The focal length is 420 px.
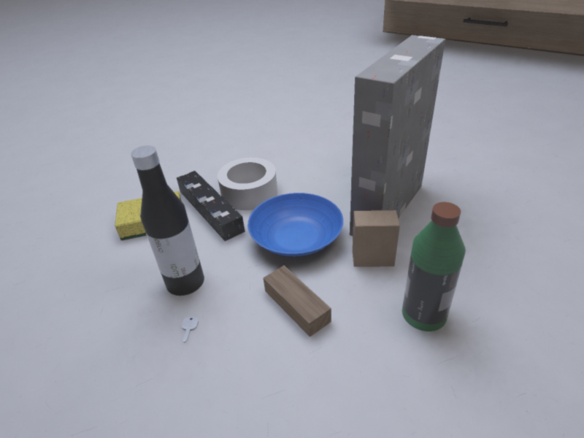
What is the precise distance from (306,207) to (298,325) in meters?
0.24

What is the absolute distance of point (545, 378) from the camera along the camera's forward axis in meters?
0.49

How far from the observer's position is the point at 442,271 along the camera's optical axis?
484 mm

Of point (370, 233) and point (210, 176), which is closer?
point (370, 233)

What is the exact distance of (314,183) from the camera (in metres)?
0.84

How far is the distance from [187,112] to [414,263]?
0.85 meters

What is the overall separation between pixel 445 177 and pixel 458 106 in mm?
339

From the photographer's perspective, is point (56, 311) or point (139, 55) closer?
point (56, 311)

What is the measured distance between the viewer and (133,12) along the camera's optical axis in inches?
84.59

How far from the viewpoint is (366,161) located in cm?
60.7

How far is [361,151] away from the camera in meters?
0.60

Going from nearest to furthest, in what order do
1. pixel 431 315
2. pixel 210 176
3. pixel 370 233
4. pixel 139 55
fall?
pixel 431 315, pixel 370 233, pixel 210 176, pixel 139 55

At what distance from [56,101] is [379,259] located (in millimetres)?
1133

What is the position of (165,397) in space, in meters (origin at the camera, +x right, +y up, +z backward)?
(-0.153, -0.216, -0.506)

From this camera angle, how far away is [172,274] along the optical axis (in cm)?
60.1

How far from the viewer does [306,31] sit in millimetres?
1698

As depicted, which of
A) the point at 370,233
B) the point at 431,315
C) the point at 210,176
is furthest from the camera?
the point at 210,176

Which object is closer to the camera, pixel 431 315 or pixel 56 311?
pixel 431 315

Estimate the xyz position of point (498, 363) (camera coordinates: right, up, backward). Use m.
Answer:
(0.255, -0.177, -0.514)

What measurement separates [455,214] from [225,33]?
156.8 centimetres

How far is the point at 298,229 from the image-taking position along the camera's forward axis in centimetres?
72.8

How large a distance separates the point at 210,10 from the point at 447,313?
6.627 ft

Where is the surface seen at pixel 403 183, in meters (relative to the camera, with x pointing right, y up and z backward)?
(0.185, 0.059, -0.695)
